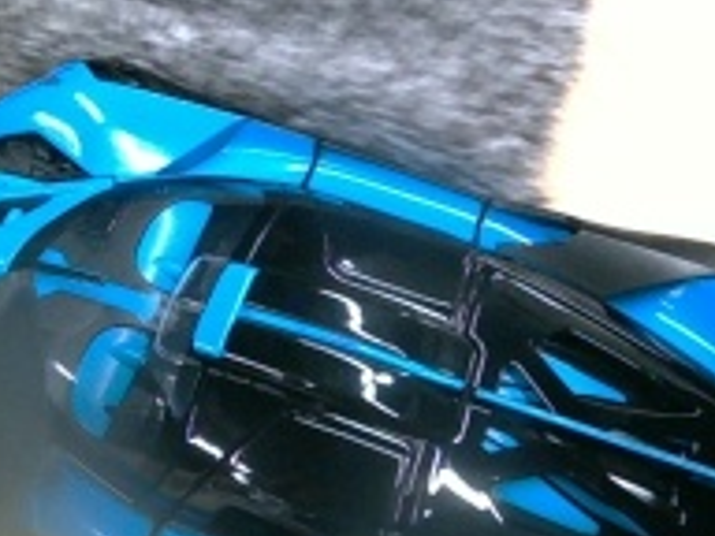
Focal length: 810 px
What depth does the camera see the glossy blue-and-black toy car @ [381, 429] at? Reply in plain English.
Estimated at 9.1 centimeters.

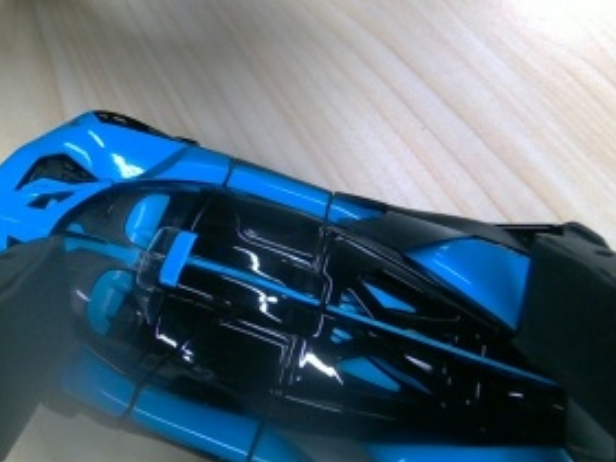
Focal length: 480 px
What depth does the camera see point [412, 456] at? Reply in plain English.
Estimated at 8.8 centimeters.

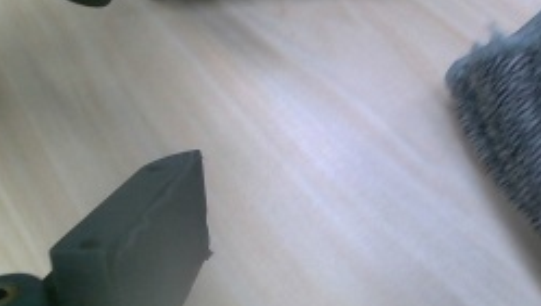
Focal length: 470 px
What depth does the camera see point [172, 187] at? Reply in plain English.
Estimated at 8.8 centimeters.

